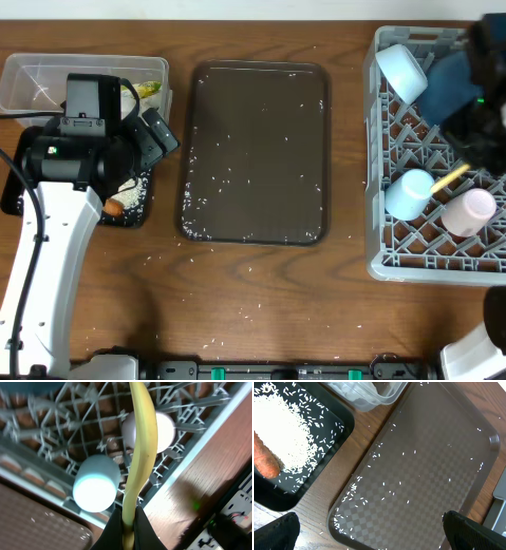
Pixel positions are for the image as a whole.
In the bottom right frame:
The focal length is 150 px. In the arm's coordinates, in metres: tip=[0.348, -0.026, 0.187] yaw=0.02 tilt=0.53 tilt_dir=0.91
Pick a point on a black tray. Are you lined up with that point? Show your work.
Black tray: at (280, 503)
Spot straight below the gripper: (332, 478)
Gap right in the image ≈ -0.084 m
Gap up in the image ≈ -0.034 m
Image right, in the arm's axes = (cos(yaw), sin(yaw)) = (cos(0.02), sin(0.02)) = (1.000, 0.020)
Image up, in the arm's axes = (-sin(yaw), cos(yaw)) = (-0.020, 1.000)
Move = gap right · image right + gap up · image up = -0.084 · (1.000, 0.020) + (-0.034) · (-0.020, 1.000) = (-0.083, -0.036) m
Target = tip + move = (0.348, -0.026) + (-0.083, -0.036) = (0.265, -0.062) m
Length of the move = √((-0.083)² + (-0.036)²) = 0.090 m
Lined up (within 0.02 m)? 0.090 ≥ 0.02, so no
